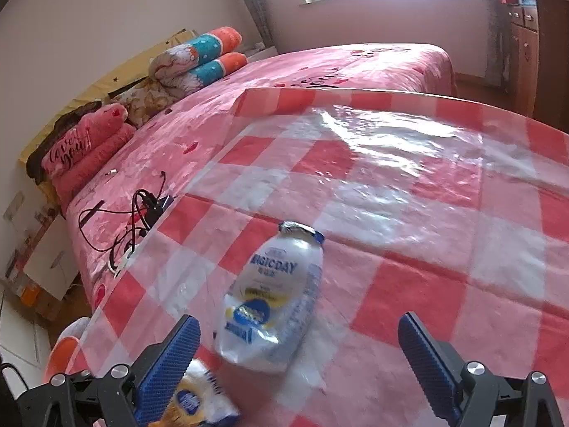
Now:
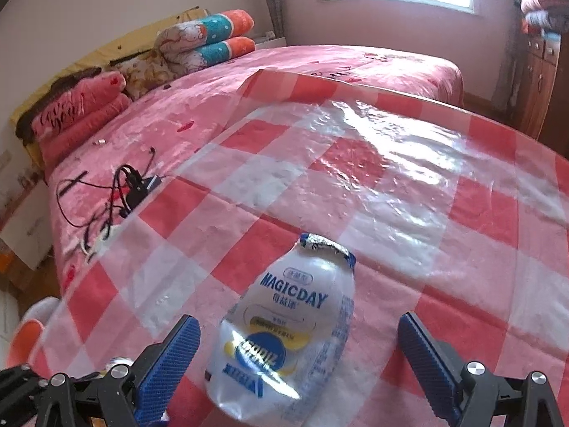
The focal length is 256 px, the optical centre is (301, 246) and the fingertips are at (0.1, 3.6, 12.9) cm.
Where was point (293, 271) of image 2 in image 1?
[272, 249]
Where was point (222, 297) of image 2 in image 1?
[226, 280]
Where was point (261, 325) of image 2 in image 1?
[252, 293]
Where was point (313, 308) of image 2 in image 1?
[287, 274]
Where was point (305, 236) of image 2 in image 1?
[281, 223]
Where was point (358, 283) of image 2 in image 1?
[329, 256]
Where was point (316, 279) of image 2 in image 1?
[288, 252]
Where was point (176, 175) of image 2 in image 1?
[185, 193]
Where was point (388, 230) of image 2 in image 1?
[355, 211]
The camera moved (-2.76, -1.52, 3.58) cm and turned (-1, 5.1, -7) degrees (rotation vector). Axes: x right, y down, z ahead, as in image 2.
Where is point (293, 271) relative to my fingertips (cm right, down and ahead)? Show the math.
Match in image 1: (272, 249)
Lens distortion: small
Without the rotation = (272, 249) rotated by (1, -5.1, 7) degrees = (249, 240)
Parallax in x = 249 − 293 = -44 px
Pixels from centre = 249 − 301 = -52 px
Depth = (focal length × move right − pixels from centre × move ahead) / parallax = (256 × (-2.76) − (-52) × 3.58) / (-44) = (-706.56 − (-186.16)) / (-44) = -520.4 / (-44) = 11.8 cm
Right of the camera = (x − centre x) × depth / focal length = (293 − 301) × 11.8 / 256 = -0.4 cm
Down from the camera = (y − centre y) × depth / focal length = (271 − 246) × 11.8 / 256 = 1.2 cm
Offset = (right, down, depth) − fingertips = (-0.4, 1.2, 11.8) − (0.1, 3.6, 12.9) = (-0.5, -2.4, -1.1) cm
Would closing now pinch that exact spot? no
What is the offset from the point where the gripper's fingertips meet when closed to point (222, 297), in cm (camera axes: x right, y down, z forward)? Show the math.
Match in image 1: (226, 280)
Lens distortion: too large to triangulate
Estimated depth ≈ 14.1 cm
Right of the camera ≈ -4.5 cm
Down from the camera ≈ 3.0 cm
Offset = (right, down, depth) − fingertips = (-4.5, 3.0, 14.1) − (0.1, 3.6, 12.9) = (-4.6, -0.6, 1.2) cm
Would closing now pinch that exact spot? maybe
